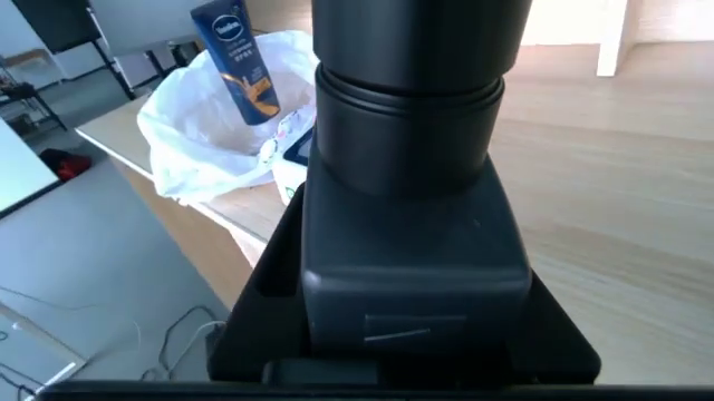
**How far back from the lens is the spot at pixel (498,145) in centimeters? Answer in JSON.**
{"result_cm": 38.9}

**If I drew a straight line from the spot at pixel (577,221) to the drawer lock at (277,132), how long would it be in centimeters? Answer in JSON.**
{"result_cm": null}

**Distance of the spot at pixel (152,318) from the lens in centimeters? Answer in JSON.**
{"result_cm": 163.9}

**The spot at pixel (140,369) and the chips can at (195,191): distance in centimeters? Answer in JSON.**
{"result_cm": null}

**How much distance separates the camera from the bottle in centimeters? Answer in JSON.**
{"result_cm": 49.0}

